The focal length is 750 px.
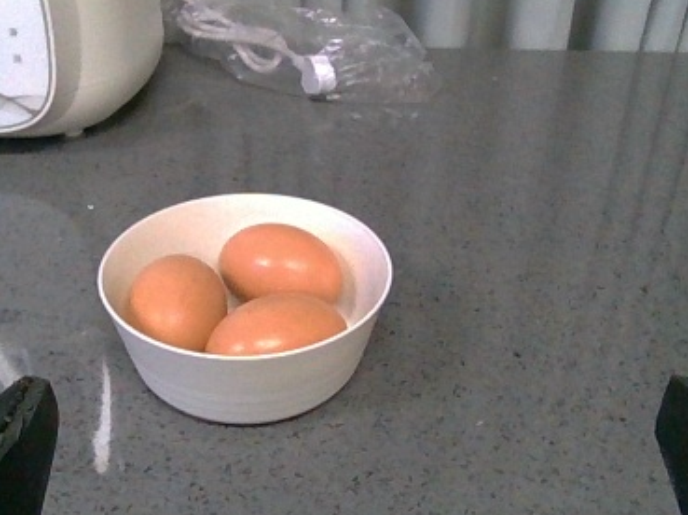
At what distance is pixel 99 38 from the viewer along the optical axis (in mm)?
465

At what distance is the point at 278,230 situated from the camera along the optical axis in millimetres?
332

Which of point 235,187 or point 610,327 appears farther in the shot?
point 235,187

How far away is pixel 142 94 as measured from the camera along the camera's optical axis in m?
0.596

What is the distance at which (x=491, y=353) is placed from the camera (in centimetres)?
33.3

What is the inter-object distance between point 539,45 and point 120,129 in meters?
0.422

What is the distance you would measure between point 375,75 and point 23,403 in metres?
0.523

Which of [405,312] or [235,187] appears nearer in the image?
[405,312]

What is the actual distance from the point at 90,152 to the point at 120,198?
75mm

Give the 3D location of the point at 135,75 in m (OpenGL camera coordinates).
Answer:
(-0.150, 0.131, -0.518)

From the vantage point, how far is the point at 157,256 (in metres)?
0.324

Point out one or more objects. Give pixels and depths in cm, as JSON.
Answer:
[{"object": "round white bowl", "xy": [247, 379], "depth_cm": 26.1}]

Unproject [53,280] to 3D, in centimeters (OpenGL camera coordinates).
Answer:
(-14.8, -1.2, -36.6)

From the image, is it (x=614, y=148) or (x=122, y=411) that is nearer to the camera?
(x=122, y=411)

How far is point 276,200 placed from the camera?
34.6 cm

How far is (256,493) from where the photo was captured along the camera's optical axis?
261mm

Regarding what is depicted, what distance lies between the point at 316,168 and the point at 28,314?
21.3cm

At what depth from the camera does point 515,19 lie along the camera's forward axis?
2.393 feet
